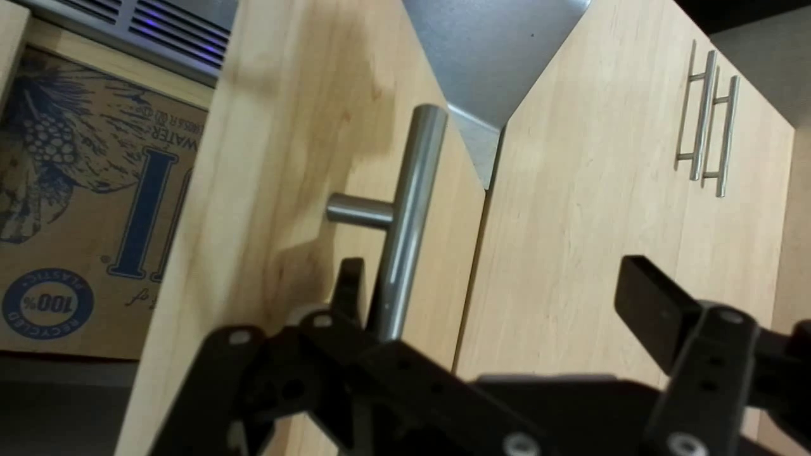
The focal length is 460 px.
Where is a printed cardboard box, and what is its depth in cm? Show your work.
Position in the image: (95, 209)
Opposite edges: (39, 353), (114, 75)
Size in pixels = sqrt((114 - 39)**2 + (353 - 75)**2) = 288 px
Real size ~ 17.9 cm
Depth = focal length * real size / size in pixels = 460 * 17.9 / 288 = 28.6 cm
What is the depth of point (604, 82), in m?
0.566
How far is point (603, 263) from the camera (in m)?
0.573
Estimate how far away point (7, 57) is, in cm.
25.9
